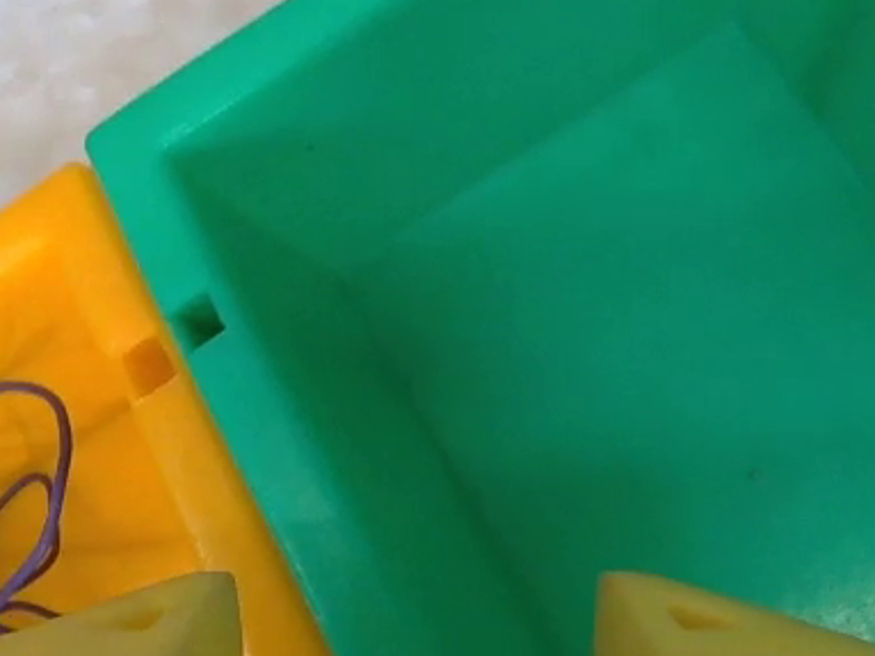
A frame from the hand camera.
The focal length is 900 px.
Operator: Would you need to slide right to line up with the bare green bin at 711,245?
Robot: Yes.
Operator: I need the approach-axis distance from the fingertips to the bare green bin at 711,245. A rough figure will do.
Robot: Roughly 9 centimeters.
